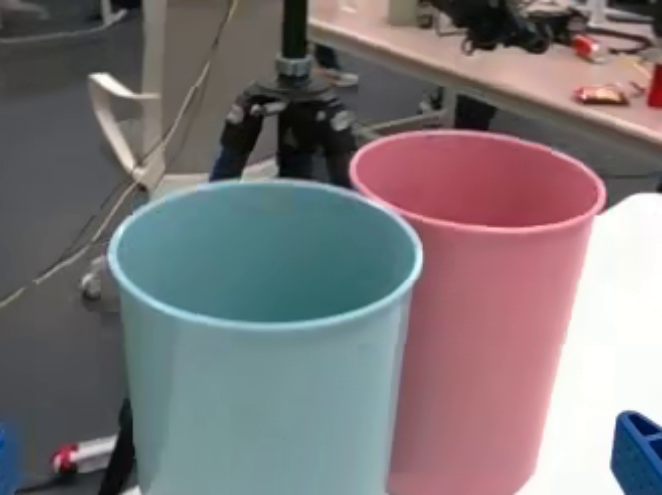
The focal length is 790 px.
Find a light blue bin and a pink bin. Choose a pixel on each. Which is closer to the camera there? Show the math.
Light blue bin: pixel (264, 365), depth ≈ 35.7 cm
Pink bin: pixel (506, 244), depth ≈ 44.7 cm
Compare the depths: 35.7 < 44.7
Closer: light blue bin
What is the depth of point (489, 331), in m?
0.48
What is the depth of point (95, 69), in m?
4.57
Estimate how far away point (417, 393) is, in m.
0.51
